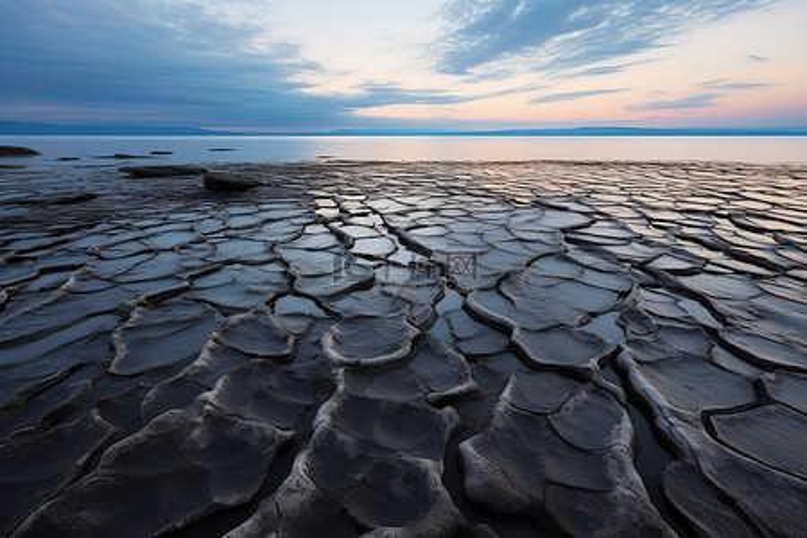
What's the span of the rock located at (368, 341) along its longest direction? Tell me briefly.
About 1.5 ft.

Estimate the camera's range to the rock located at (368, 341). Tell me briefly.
Maybe 7.8 ft.

